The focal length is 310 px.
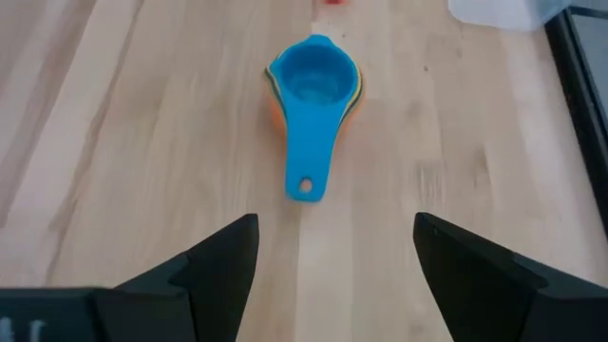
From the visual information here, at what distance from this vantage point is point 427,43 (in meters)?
0.351

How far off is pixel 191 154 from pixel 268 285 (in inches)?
5.14

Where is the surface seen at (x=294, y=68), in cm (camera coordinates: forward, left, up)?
(24.7, 0.8, 8.3)

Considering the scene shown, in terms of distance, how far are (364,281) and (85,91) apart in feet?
0.988

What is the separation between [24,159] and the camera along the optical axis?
0.836 ft

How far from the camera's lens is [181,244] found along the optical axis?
0.805 feet

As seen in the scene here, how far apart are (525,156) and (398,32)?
190 mm

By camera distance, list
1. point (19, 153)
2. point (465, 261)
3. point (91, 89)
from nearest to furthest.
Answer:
1. point (465, 261)
2. point (19, 153)
3. point (91, 89)

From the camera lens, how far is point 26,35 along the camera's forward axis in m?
0.296

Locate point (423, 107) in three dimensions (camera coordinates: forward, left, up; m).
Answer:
(0.319, -0.122, 0.067)

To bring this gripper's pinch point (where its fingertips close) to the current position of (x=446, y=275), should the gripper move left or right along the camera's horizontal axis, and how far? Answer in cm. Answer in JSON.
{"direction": "right", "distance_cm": 2.9}

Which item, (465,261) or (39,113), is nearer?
(465,261)

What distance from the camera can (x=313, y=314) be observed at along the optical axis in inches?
9.38

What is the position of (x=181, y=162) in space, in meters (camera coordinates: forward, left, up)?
(0.269, 0.107, 0.009)

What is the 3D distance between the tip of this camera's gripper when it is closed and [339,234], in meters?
0.158

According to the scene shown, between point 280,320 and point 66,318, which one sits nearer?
point 66,318

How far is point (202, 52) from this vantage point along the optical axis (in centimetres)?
31.2

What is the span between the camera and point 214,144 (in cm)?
27.9

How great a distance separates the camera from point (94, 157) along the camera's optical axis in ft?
0.860

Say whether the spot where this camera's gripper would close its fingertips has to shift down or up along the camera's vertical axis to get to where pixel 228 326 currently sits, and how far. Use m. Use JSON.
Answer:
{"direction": "down", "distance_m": 0.021}

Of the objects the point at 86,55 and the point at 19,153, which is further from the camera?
the point at 86,55

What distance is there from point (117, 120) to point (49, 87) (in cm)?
7.1

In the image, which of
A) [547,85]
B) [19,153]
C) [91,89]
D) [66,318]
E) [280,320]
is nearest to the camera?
[66,318]

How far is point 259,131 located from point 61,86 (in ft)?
0.611

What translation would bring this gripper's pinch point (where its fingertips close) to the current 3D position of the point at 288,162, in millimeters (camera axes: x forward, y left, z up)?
(111, 22, 26)

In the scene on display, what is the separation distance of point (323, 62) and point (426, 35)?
0.176 meters

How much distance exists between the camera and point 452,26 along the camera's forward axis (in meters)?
0.365
